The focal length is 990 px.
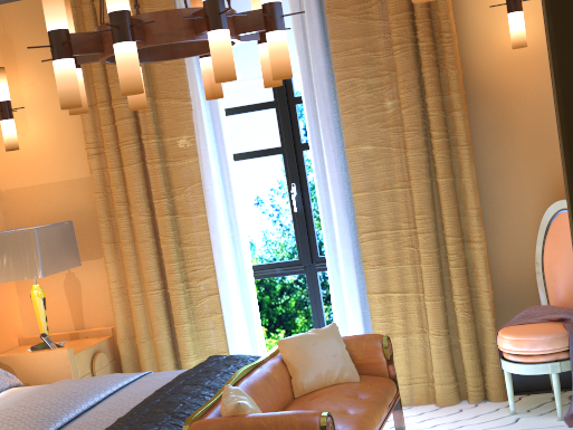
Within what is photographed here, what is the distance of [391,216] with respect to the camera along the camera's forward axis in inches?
234

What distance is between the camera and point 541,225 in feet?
18.9

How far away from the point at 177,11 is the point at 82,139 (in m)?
2.70

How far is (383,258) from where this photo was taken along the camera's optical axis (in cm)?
598

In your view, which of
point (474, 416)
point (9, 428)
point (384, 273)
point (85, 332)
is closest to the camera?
point (9, 428)

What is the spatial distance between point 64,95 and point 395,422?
2.52 m

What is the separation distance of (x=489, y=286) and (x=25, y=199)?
3.14 meters

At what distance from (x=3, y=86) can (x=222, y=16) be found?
297 cm

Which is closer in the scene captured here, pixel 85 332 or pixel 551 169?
pixel 551 169

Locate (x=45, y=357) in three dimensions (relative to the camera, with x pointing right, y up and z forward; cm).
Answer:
(-145, -86, 601)

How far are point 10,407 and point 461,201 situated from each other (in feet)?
9.05

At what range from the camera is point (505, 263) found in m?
5.92

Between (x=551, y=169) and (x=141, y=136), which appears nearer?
(x=551, y=169)

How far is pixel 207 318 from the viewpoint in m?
6.31

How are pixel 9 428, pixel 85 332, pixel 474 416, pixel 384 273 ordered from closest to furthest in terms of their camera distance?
1. pixel 9 428
2. pixel 474 416
3. pixel 384 273
4. pixel 85 332

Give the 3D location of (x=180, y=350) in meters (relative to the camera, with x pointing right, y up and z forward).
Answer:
(-0.67, -0.86, 6.29)

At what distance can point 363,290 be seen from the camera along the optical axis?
610cm

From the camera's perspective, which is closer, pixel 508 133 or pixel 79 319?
pixel 508 133

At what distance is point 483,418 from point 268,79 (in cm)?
233

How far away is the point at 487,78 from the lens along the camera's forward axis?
5.85 m

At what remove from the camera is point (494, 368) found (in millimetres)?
5775

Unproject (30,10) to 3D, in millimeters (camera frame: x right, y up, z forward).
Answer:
(-1664, 1329, 6582)

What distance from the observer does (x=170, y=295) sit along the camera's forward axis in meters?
6.28
